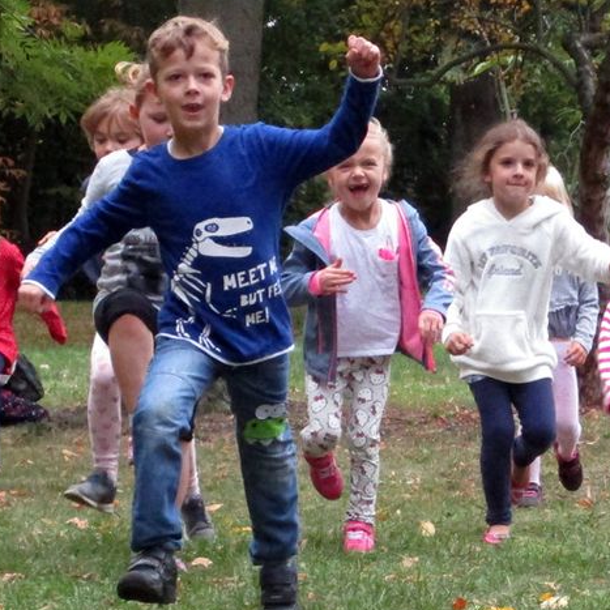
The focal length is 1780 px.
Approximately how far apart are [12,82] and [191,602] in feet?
36.8

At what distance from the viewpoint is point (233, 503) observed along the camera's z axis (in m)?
10.2

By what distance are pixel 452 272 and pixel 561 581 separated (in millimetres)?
1630

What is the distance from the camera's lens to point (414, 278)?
8.01 meters

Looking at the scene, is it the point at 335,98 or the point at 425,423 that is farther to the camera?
the point at 335,98

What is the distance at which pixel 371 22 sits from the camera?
53.7ft

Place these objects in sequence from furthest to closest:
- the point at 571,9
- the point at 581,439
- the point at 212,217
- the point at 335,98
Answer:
the point at 335,98
the point at 571,9
the point at 581,439
the point at 212,217

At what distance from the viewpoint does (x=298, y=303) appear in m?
7.56

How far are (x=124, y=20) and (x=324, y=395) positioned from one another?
23994mm

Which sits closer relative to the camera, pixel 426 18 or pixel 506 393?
pixel 506 393

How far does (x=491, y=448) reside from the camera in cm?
811

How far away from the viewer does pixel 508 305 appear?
820cm

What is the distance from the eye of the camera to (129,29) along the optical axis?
1172 inches

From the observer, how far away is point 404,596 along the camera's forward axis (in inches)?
259

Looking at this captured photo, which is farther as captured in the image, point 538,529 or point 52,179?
point 52,179

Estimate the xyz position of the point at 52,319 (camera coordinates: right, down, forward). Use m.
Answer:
(-1.15, 0.07, 8.15)

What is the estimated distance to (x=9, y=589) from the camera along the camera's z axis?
6828 millimetres

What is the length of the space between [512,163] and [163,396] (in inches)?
122

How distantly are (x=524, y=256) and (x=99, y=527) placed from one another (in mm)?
2432

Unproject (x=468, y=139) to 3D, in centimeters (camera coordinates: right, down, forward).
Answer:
(295, -300, 3216)

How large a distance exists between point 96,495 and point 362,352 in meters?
1.37

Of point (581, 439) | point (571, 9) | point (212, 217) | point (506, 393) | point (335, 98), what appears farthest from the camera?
point (335, 98)

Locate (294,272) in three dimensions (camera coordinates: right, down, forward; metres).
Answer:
(-0.05, -0.14, 7.80)
